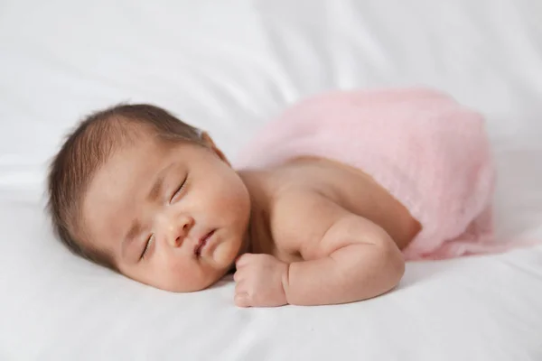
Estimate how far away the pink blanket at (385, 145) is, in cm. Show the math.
Edges: (281, 116), (512, 247)
True size ≈ 20.1 cm
Size in the image = √((512 − 281)² + (247 − 116)²) = 266 px
Focal length ≈ 1370 px
Depth = focal length × true size / size in the image = 1370 × 20.1 / 266 = 103.5 cm
